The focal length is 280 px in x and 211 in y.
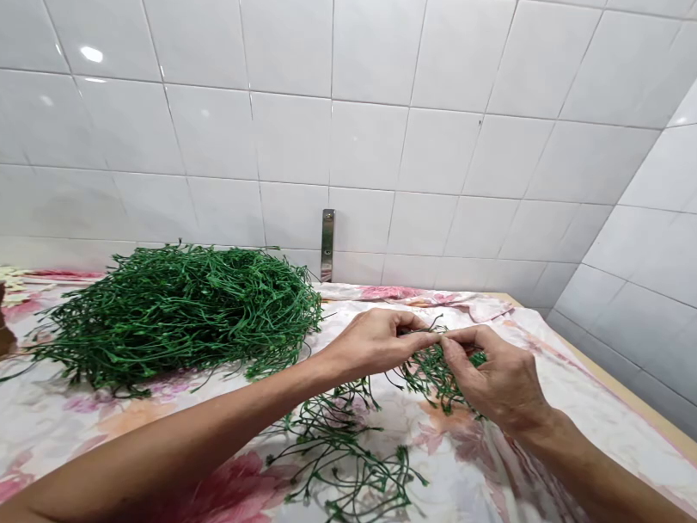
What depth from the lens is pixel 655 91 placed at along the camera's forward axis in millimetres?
508

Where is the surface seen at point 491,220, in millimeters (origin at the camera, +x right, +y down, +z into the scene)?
(349, -129, 658)

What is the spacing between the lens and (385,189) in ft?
2.03

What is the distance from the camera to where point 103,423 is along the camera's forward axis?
337 millimetres

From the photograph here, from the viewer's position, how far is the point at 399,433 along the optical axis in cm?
30.9

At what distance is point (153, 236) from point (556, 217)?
3.162ft

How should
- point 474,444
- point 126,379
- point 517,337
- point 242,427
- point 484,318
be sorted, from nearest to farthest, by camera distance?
point 242,427, point 474,444, point 126,379, point 517,337, point 484,318

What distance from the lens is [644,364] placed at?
53.5 cm

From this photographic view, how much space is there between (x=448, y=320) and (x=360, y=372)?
386 millimetres

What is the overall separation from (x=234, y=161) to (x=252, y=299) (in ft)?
1.28

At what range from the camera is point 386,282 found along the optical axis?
0.74 m

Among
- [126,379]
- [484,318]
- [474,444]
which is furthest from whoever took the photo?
[484,318]

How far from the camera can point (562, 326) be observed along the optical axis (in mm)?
763

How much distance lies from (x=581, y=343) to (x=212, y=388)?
880 mm

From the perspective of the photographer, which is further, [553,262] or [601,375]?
[553,262]

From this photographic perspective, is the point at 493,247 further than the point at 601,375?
Yes

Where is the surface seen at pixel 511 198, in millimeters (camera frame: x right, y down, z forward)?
(377, -190, 628)

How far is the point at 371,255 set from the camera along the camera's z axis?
704 mm

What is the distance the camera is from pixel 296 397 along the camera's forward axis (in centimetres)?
22.9

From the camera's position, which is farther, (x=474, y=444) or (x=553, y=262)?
(x=553, y=262)

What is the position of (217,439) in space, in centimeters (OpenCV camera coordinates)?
(-10.5, 19.0, 21.8)

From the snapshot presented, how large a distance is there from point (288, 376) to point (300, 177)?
0.53m

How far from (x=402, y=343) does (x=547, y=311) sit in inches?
31.40
